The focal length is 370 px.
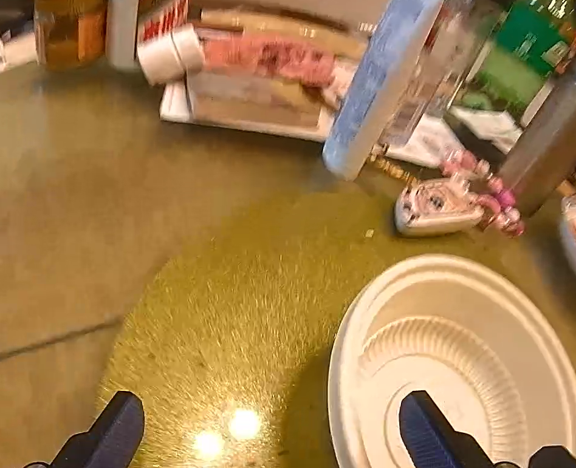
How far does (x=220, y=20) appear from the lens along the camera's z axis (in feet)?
1.659

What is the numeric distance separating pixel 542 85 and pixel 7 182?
645 mm

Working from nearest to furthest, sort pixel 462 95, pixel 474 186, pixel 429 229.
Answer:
1. pixel 429 229
2. pixel 474 186
3. pixel 462 95

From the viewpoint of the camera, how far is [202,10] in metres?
0.528

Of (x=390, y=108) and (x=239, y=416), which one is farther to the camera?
(x=390, y=108)

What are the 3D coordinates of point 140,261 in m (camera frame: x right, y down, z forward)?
(-0.085, 0.014, 0.205)

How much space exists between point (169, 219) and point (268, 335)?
0.103 metres

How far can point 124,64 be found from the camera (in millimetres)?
297

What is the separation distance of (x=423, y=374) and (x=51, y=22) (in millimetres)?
390

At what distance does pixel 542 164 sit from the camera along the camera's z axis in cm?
30.6

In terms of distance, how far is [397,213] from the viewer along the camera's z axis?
0.255m

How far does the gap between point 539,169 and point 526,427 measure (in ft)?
0.865

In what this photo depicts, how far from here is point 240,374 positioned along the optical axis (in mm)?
160

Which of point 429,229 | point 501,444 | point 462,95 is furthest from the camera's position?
point 462,95

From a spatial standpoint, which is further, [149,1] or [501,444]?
[149,1]

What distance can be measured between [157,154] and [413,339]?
0.710ft

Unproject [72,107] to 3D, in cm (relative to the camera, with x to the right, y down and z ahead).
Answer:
(-18.9, -12.2, 28.4)

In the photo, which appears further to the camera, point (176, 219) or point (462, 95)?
point (462, 95)

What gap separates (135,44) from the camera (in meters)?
0.283

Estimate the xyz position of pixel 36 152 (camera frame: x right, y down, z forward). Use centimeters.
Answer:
(-19.3, -7.2, 24.0)

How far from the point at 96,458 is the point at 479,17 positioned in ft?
1.565

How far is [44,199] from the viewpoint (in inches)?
8.44

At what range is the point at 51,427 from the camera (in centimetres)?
13.2
